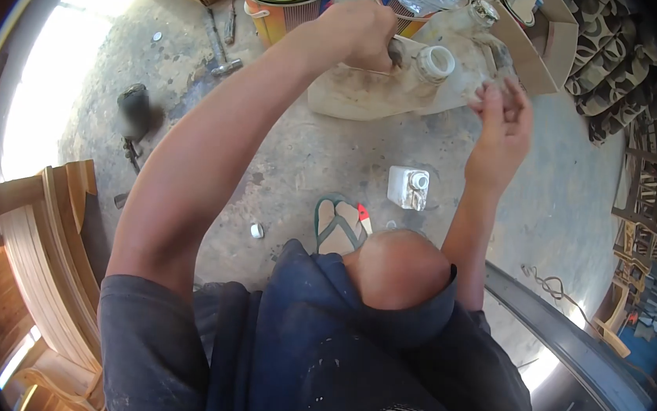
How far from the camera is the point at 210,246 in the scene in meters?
0.577

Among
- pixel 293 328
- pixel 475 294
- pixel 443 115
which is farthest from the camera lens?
pixel 443 115

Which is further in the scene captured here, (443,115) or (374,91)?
(443,115)

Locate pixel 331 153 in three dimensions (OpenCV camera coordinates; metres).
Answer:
(0.008, -0.125, 0.573)

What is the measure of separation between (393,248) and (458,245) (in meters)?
0.140

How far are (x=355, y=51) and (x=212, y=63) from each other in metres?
0.493

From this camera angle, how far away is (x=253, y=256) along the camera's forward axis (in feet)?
1.983

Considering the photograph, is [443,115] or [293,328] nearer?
[293,328]

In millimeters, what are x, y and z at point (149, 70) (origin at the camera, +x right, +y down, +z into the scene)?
(-497, -383, 454)

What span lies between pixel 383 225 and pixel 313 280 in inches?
17.01

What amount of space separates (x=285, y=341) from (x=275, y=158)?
1.480 ft

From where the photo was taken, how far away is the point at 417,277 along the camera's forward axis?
0.181m

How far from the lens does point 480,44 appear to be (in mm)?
275

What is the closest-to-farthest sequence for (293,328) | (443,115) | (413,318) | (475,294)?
(413,318) → (293,328) → (475,294) → (443,115)

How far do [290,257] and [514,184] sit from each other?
80.0 cm

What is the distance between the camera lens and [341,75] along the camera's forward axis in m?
0.279

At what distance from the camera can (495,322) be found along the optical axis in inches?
31.42

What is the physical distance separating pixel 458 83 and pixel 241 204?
53.5cm

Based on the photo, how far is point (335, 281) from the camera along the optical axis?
0.226 m

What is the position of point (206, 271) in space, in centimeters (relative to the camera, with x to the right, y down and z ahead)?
(-33.9, 18.0, 59.2)

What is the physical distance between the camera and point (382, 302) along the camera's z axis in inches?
7.03

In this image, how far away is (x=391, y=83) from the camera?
0.952ft
